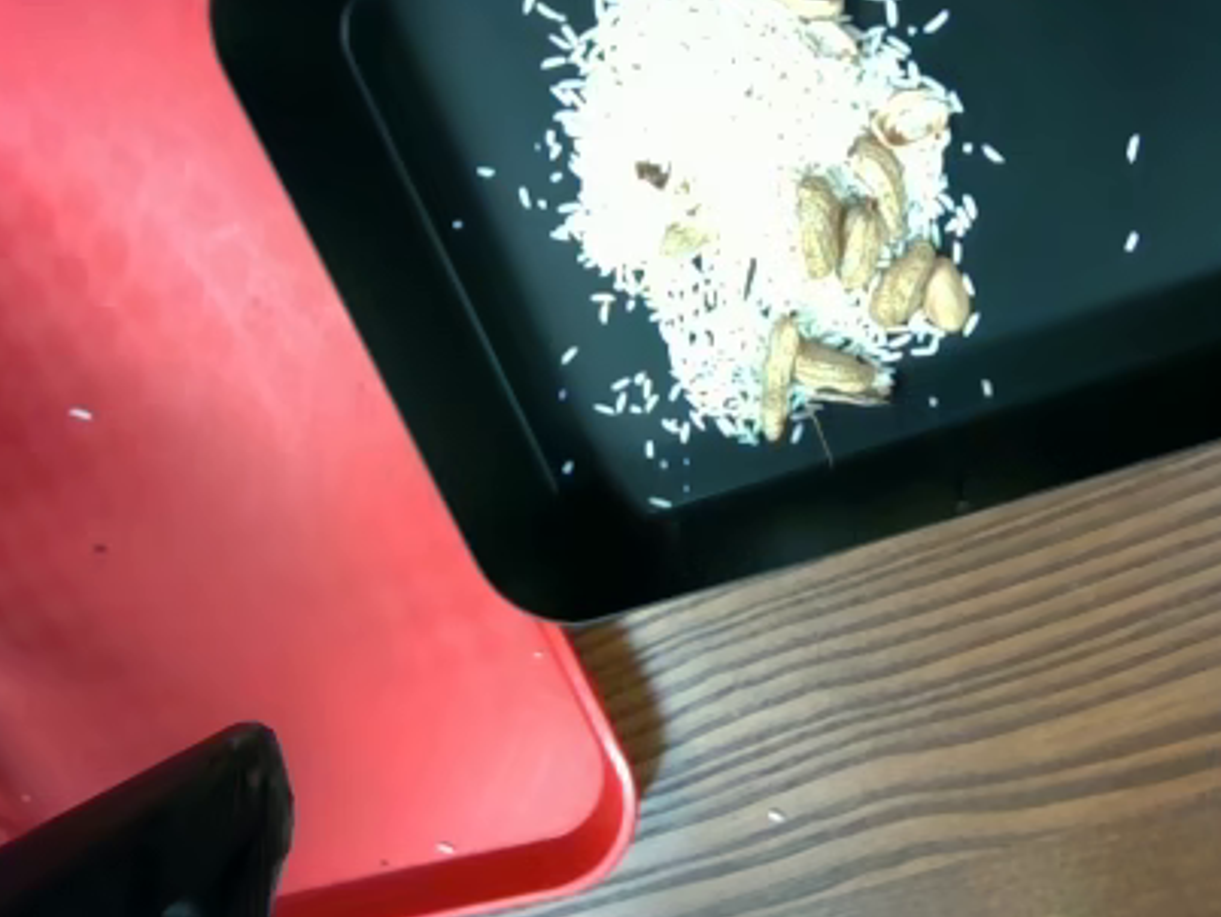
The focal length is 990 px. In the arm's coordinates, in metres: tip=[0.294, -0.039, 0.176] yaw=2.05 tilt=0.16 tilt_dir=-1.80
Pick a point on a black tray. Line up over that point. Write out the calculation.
Black tray: pixel (1189, 4)
Going straight down, the gripper lands at: (847, 331)
Offset right in the image ≈ 0.078 m
Offset up in the image ≈ 0.082 m
Image right, in the arm's axes = (cos(yaw), sin(yaw)) = (cos(2.05), sin(2.05)) = (-0.461, 0.887)
Image up, in the arm's axes = (-sin(yaw), cos(yaw)) = (-0.887, -0.461)
Move = offset right × image right + offset up × image up = 0.078 × (-0.461, 0.887) + 0.082 × (-0.887, -0.461) = (-0.109, 0.031) m
Goal = tip + move = (0.294, -0.039) + (-0.109, 0.031) = (0.185, -0.008) m
Length of the move = √((-0.109)² + 0.031²) = 0.113 m
Lined up already (within 0.02 m)? 0.113 ≥ 0.02, so no
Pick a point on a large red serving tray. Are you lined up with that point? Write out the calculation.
Large red serving tray: pixel (132, 551)
Going straight down, the gripper lands at: (847, 331)
Offset right in the image ≈ -0.240 m
Offset up in the image ≈ -0.087 m
Image right, in the arm's axes = (cos(yaw), sin(yaw)) = (cos(2.05), sin(2.05)) = (-0.461, 0.887)
Image up, in the arm's axes = (-sin(yaw), cos(yaw)) = (-0.887, -0.461)
Move = offset right × image right + offset up × image up = -0.240 × (-0.461, 0.887) + (-0.087) × (-0.887, -0.461) = (0.188, -0.173) m
Goal = tip + move = (0.294, -0.039) + (0.188, -0.173) = (0.482, -0.212) m
Length of the move = √(0.188² + (-0.173)²) = 0.255 m
Lined up (within 0.02 m)? 0.255 ≥ 0.02, so no
